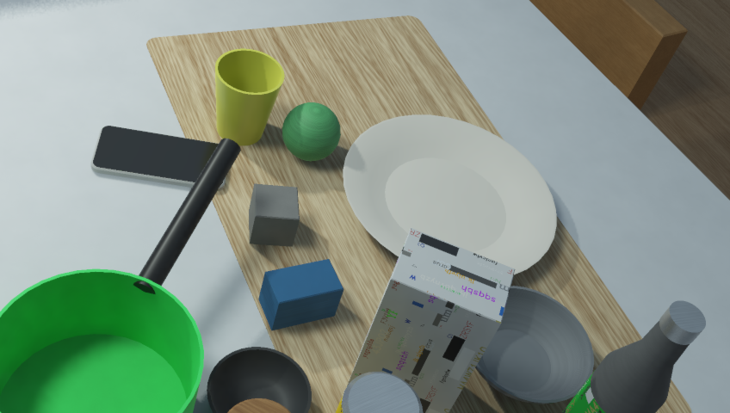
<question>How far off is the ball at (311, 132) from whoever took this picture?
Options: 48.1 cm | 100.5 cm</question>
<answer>100.5 cm</answer>
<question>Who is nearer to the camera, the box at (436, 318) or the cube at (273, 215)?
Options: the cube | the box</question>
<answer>the box</answer>
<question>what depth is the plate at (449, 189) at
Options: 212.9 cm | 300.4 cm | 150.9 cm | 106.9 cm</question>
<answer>106.9 cm</answer>
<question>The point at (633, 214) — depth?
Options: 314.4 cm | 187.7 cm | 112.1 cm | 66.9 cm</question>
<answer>112.1 cm</answer>
